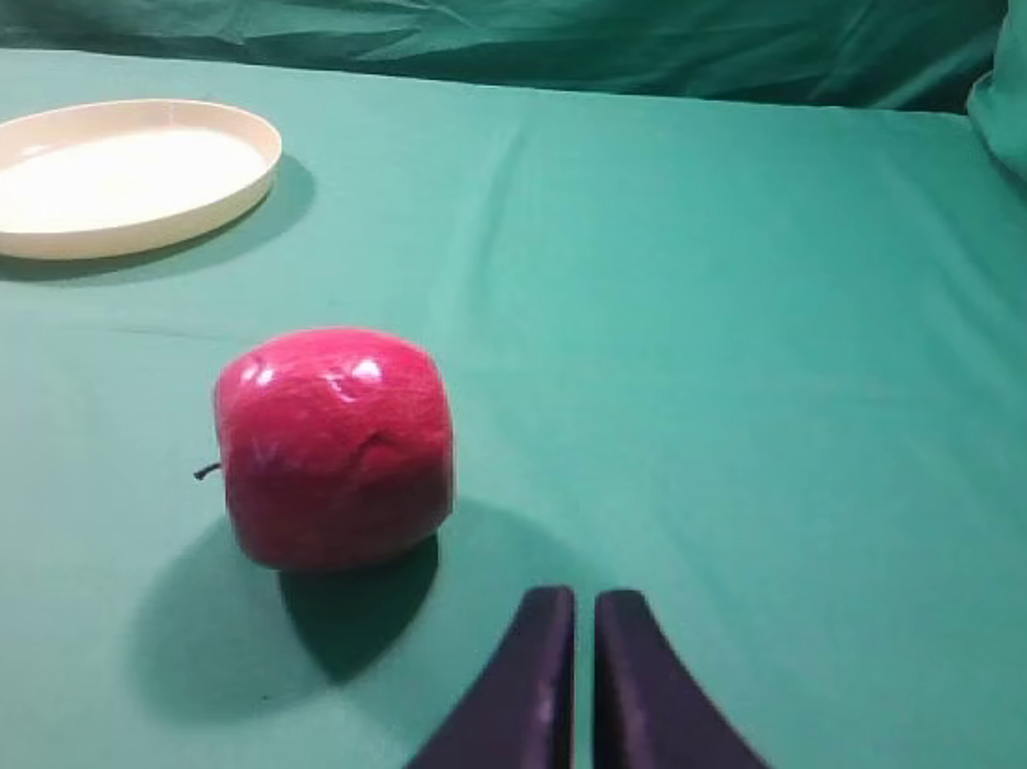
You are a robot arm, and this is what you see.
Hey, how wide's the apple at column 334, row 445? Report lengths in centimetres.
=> 6.7 cm
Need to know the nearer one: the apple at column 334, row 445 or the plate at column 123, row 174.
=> The apple
